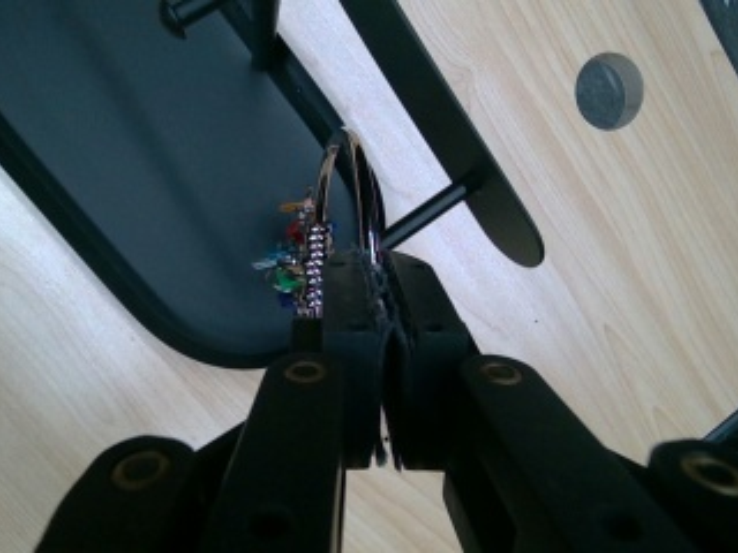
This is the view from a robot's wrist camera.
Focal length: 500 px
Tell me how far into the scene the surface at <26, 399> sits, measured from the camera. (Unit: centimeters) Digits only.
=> 27.8
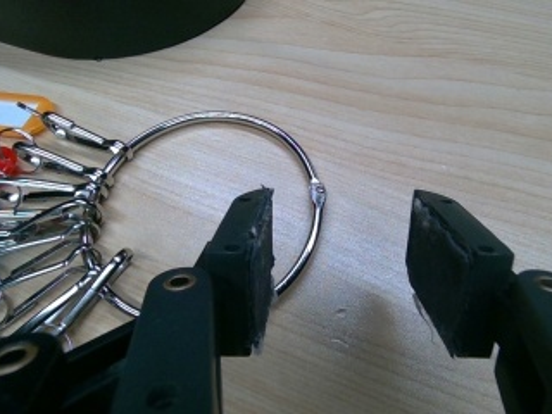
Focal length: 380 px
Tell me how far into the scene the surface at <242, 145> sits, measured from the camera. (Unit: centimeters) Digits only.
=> 15.6
